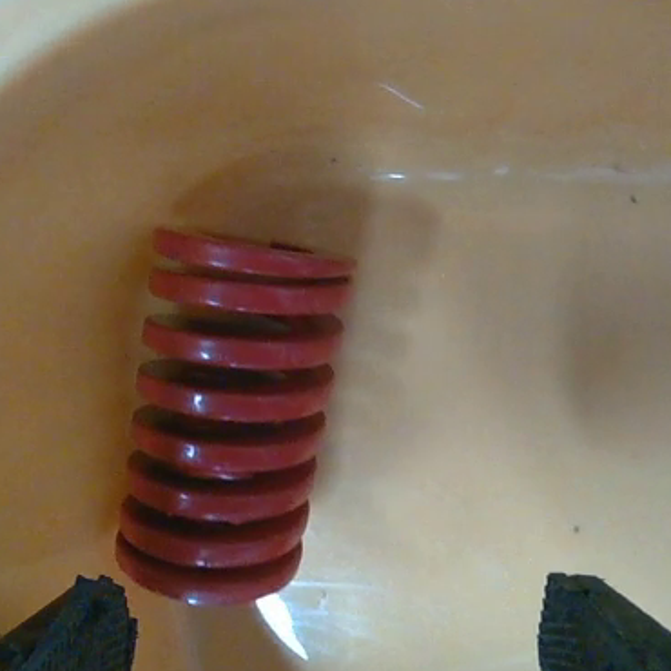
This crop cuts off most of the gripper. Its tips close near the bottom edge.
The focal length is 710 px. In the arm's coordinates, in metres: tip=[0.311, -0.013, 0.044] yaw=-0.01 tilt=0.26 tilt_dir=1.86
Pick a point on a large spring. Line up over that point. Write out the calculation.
Large spring: pixel (229, 418)
Where the gripper would land: (360, 544)
Gap right in the image: about -0.017 m
Gap up in the image: about 0.029 m
Image right, in the arm's axes = (cos(yaw), sin(yaw)) = (cos(-0.01), sin(-0.01)) = (1.000, -0.010)
Image up, in the arm's axes = (-sin(yaw), cos(yaw)) = (0.010, 1.000)
Move = gap right * image right + gap up * image up = -0.017 * (1.000, -0.010) + 0.029 * (0.010, 1.000) = (-0.017, 0.029) m
Target = tip + move = (0.311, -0.013) + (-0.017, 0.029) = (0.294, 0.016) m
Distance to move = sqrt((-0.017)^2 + 0.029^2) = 0.034 m
Already lined up (within 0.02 m)? 0.034 >= 0.02, so no
